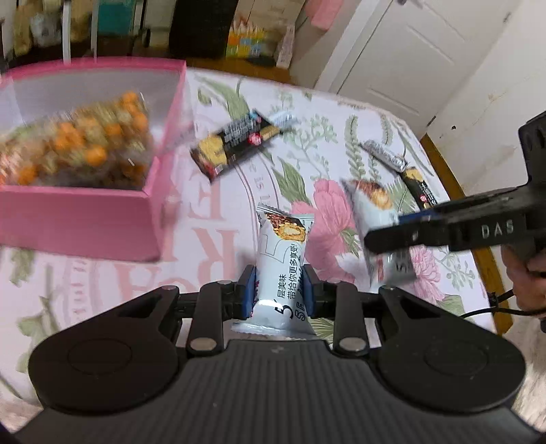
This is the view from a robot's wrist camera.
Seen from the camera, the point at (351, 235) lies at a depth of 33 centimeters.
The point at (246, 17) appears at a camera distance of 137 centimeters.
The depth of the point at (320, 251) is 30 centimeters.
The distance of the point at (246, 17) from the point at (101, 65) is about 161 centimeters.
The camera depth at the point at (314, 256) is 29 centimeters.
The point at (169, 260) sits 24 centimeters from the camera.
